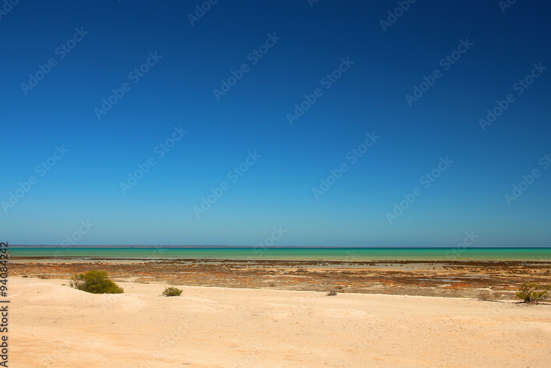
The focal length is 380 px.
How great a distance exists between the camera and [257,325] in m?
12.7

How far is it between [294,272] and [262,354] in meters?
36.8

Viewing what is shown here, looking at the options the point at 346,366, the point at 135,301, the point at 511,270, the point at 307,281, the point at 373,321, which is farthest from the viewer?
the point at 511,270

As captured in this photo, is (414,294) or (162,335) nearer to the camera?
(162,335)

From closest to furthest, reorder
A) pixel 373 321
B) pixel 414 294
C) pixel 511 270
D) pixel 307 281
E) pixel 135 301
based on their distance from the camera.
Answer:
pixel 373 321 < pixel 135 301 < pixel 414 294 < pixel 307 281 < pixel 511 270

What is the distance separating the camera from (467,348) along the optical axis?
10.2 metres

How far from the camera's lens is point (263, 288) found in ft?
92.2

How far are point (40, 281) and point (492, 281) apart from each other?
3736 cm

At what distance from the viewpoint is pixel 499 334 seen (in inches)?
450

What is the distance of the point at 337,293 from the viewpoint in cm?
2315

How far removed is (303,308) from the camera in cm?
1502

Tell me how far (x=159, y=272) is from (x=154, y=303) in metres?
30.8

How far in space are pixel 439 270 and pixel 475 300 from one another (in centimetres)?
2956

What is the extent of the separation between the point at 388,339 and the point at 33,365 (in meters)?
8.98

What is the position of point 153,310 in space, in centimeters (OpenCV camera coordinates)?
(-472, 489, 1457)

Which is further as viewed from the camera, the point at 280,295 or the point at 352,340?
the point at 280,295

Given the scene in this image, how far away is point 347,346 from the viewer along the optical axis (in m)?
10.3

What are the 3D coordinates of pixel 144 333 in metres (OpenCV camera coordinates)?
(-3.98, 4.56, 11.48)

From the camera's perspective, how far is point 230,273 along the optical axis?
144 ft

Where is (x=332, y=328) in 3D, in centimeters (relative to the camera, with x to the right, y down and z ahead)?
(188, 475, 1233)

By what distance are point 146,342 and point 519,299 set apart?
19.0 m

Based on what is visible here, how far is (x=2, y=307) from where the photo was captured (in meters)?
14.0

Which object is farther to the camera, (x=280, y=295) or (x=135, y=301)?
(x=280, y=295)
